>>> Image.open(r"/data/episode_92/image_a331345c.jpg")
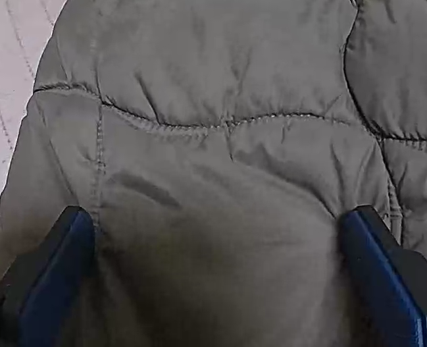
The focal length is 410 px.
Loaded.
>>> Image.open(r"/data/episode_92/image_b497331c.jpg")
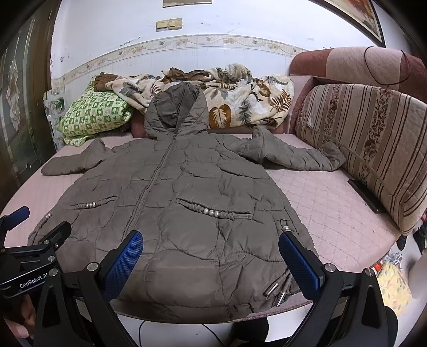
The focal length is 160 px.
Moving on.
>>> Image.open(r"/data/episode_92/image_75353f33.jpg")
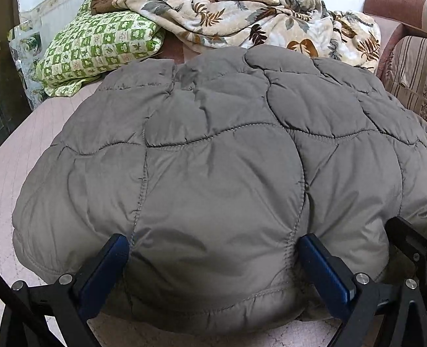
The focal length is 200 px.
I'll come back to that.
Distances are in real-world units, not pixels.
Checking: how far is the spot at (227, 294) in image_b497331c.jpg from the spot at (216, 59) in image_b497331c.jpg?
1.139 m

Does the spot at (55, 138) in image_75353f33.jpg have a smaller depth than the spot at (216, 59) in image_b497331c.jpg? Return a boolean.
true

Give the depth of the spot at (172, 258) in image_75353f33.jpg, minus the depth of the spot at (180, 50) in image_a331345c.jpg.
-0.042 m

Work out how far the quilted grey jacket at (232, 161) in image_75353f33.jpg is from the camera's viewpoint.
0.109 m

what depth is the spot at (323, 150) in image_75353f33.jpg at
0.107 m

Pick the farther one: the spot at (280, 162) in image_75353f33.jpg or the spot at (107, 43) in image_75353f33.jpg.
the spot at (107, 43) in image_75353f33.jpg

